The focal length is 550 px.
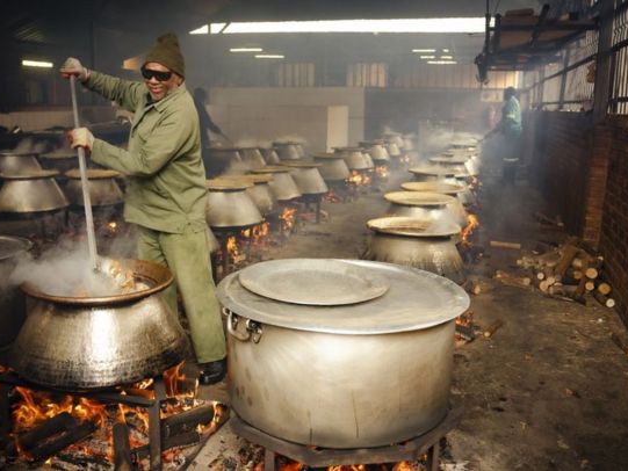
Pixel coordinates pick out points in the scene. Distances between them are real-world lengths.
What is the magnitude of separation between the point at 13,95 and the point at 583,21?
11.3 meters

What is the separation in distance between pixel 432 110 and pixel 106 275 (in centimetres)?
1981

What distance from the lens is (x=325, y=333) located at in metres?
2.27

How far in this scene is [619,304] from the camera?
5823 mm

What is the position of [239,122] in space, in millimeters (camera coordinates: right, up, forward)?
(-2099, 3195, 15450)

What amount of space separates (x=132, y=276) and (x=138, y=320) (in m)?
0.58

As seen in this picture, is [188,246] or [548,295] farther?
[548,295]

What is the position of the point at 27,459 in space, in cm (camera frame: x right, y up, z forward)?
(-159, -125, 301)

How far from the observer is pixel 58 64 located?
1364 centimetres

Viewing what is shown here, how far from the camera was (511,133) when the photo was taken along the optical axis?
50.4ft

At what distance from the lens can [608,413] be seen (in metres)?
3.88

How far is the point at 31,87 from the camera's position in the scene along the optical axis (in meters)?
12.8

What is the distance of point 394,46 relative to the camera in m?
20.6

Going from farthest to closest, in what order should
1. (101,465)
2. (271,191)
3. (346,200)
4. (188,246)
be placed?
(346,200) → (271,191) → (188,246) → (101,465)

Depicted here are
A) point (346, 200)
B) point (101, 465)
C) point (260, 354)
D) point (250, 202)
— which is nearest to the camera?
point (260, 354)

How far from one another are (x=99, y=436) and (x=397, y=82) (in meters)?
20.6

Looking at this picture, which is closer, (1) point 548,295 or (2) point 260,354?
(2) point 260,354

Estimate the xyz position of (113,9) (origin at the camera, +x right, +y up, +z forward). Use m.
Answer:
(-5.10, 5.73, 13.79)

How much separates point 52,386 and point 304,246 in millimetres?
5978

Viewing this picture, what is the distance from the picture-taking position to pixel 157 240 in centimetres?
388

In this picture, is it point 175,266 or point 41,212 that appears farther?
point 41,212

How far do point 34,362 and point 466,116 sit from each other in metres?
21.1

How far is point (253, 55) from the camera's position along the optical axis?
1988 cm
